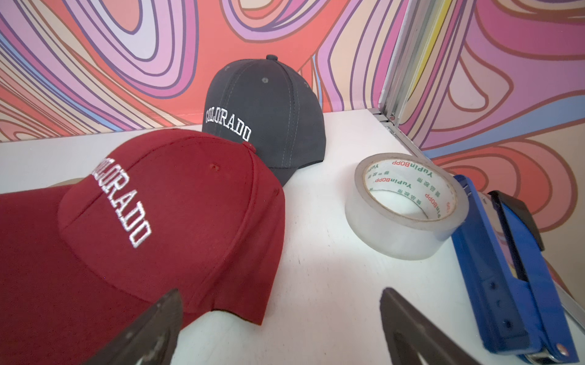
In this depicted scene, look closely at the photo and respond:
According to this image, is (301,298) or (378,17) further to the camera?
(378,17)

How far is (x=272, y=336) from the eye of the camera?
0.508ft

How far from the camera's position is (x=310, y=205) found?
24.4 centimetres

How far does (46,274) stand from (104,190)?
55 mm

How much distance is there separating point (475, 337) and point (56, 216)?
1.024ft

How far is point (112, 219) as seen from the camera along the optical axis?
5.14 inches

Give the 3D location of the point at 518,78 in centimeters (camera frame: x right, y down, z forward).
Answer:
(24.7, -10.6, 23.8)

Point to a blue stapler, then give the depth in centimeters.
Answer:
[508,269], 16.7 centimeters

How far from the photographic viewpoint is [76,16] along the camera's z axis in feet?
0.951

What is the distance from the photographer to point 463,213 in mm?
187

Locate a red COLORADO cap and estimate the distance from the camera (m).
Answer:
[158,222], 0.137 m

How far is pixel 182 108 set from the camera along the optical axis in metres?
0.395

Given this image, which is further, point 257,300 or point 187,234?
point 257,300

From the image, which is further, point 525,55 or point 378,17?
point 378,17

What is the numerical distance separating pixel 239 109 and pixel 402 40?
13.32 inches

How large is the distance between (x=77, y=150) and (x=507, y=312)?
542 millimetres

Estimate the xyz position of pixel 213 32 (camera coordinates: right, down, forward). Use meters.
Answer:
(-0.130, -0.230, 0.332)

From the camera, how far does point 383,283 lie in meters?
0.183

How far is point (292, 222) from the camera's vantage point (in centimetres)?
22.6
